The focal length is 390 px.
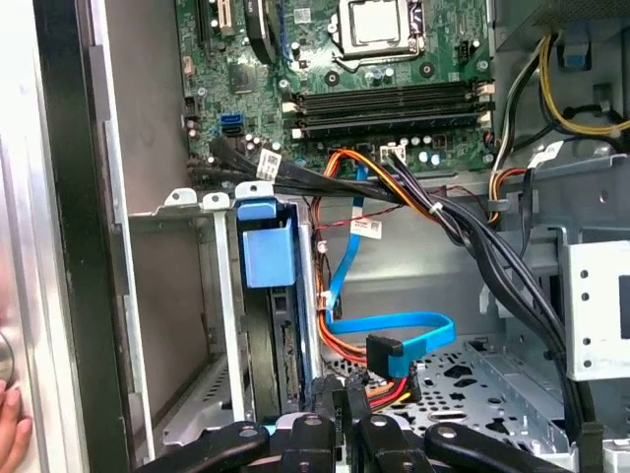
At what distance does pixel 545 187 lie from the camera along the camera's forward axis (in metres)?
0.239

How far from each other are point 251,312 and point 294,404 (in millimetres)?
49

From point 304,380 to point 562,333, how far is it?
0.136 m

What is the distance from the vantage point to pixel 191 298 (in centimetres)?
30.3

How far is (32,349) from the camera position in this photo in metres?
0.356

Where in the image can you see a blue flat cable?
[394, 320]

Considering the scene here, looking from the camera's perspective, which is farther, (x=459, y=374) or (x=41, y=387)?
(x=41, y=387)

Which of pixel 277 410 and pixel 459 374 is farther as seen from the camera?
pixel 459 374

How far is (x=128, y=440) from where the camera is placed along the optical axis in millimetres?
171

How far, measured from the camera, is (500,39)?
0.301m

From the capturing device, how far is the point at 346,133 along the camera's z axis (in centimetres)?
29.7

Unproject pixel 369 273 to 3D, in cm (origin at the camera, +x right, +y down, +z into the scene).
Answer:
(4.8, 2.7, 33.5)

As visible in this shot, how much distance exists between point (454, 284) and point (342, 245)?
104 millimetres

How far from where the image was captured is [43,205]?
0.345m

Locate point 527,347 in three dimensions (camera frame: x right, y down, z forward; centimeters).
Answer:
(15.8, 7.8, 28.6)

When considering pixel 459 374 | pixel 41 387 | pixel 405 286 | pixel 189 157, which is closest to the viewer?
pixel 459 374

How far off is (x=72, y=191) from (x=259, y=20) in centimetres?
15.6

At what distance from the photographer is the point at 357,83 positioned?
30.6 cm
